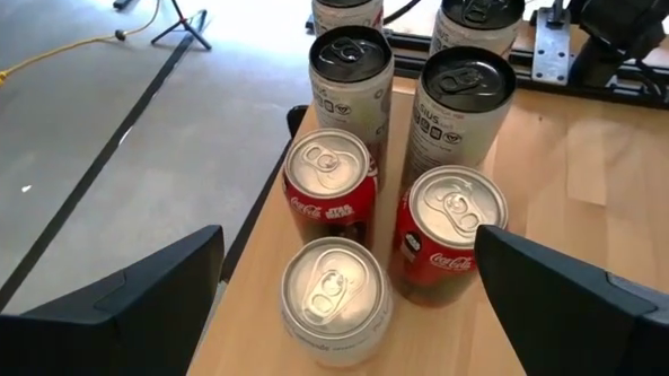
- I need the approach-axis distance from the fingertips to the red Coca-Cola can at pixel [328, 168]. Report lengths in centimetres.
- approx. 12.1 cm
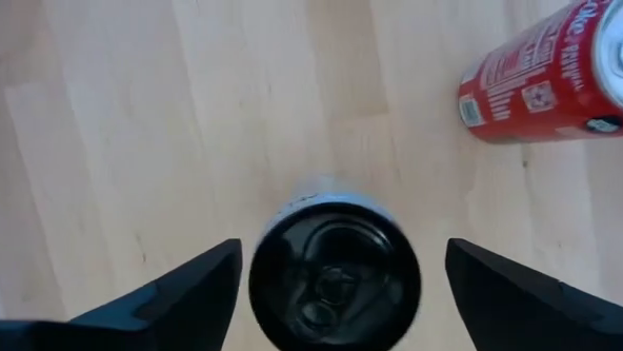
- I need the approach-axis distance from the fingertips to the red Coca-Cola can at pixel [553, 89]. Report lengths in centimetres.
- approx. 5.9 cm
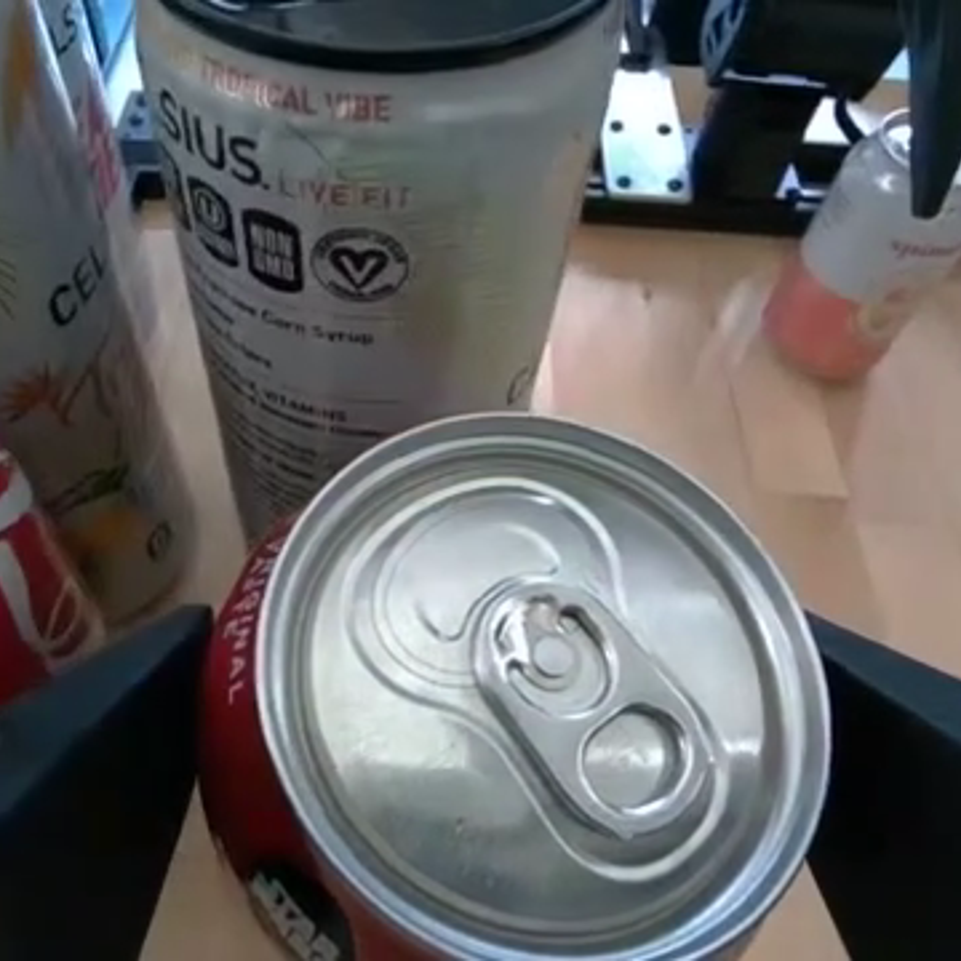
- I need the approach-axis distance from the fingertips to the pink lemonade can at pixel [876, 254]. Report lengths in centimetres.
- approx. 30.8 cm
